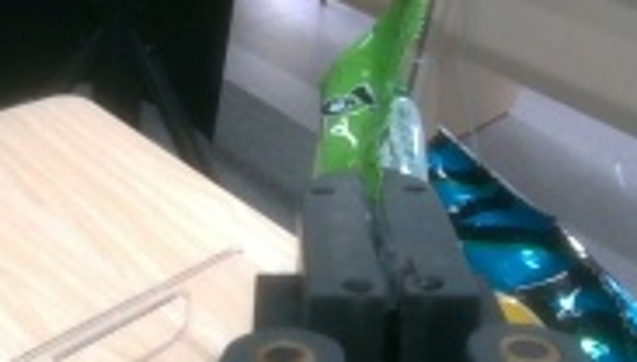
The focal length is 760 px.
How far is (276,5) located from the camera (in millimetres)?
2571

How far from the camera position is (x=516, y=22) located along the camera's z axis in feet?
5.007

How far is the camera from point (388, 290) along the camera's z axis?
0.267ft

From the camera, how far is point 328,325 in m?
0.079

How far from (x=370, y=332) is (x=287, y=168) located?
66.87 inches

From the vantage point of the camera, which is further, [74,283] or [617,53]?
[617,53]

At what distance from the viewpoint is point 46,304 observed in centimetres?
42.6

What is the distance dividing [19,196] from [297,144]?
137.8cm

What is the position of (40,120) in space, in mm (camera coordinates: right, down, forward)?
(-218, -48, 583)

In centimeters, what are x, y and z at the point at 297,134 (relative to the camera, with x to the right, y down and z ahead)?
(-5.5, -11.8, 190.9)

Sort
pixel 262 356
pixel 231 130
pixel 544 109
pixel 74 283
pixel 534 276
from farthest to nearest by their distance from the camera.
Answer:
1. pixel 544 109
2. pixel 231 130
3. pixel 74 283
4. pixel 534 276
5. pixel 262 356

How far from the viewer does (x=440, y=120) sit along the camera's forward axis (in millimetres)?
1787

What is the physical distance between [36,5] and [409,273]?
1.457 m

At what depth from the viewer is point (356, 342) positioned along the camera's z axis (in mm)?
79

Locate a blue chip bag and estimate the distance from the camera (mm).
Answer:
(569, 287), 204 mm

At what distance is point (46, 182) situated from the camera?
0.519m

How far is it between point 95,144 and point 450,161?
1.234 feet

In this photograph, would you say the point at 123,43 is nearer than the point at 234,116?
Yes
